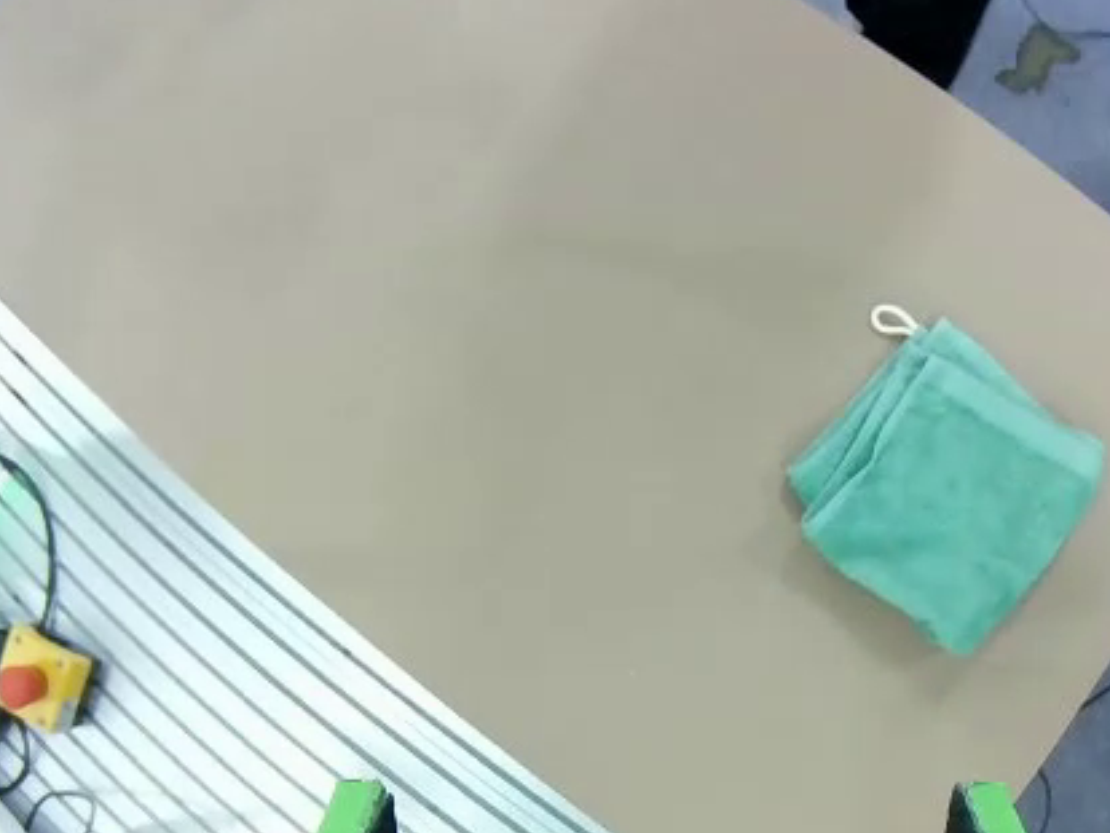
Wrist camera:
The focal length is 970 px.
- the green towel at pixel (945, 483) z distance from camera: 64.2cm.
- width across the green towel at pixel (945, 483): 17.3cm.
